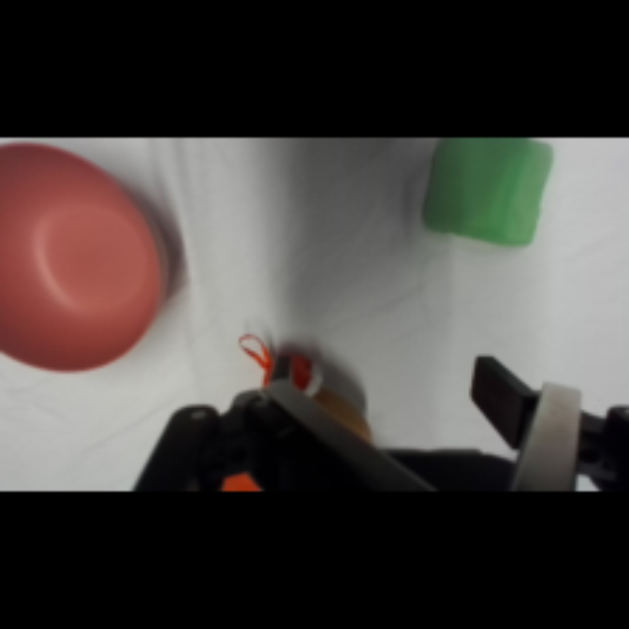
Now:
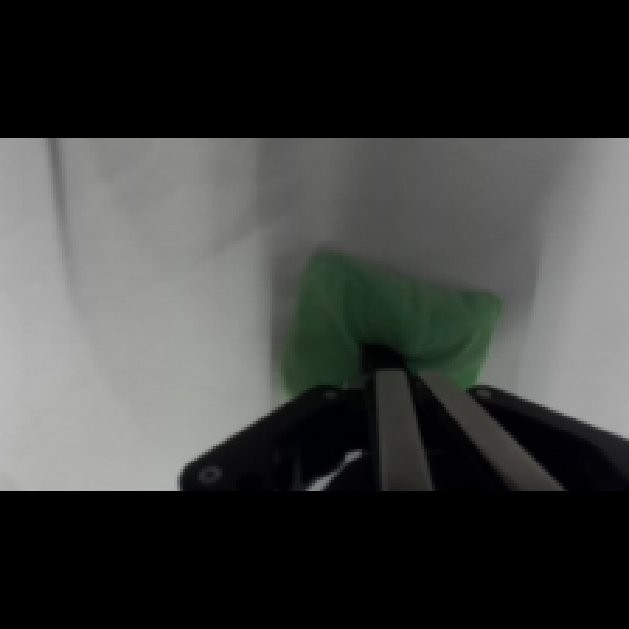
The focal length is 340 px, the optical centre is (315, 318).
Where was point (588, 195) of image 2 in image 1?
out of view
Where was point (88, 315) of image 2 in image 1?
[306, 204]
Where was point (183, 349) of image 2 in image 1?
[361, 216]
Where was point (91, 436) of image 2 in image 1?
[310, 279]
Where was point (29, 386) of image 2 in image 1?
[273, 253]
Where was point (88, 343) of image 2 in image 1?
[306, 221]
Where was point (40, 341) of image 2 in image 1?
[279, 224]
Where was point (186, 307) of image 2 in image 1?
[362, 189]
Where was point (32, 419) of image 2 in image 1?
[276, 274]
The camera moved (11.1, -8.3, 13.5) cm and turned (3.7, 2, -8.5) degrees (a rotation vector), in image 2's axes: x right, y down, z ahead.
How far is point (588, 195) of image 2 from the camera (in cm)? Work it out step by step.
Match in image 1: out of view, so can't triangulate
Estimated depth ≈ 16.4 cm
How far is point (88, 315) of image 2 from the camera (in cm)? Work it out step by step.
Match in image 1: (306, 204)
Lens distortion: small
Corrected for the turn = (306, 204) rotated by (-3.7, -2, 8.5) degrees = (309, 227)
Parallax in x = 309 - 88 = 221 px
Pixels from centre = 309 - 315 = -6 px
Depth = (focal length · move right - pixels from centre · move ahead) / parallax = (340 · 11.1 - (-6) · 13.5) / 221 = (3774 - (-81)) / 221 = 3855 / 221 = 17.4 cm
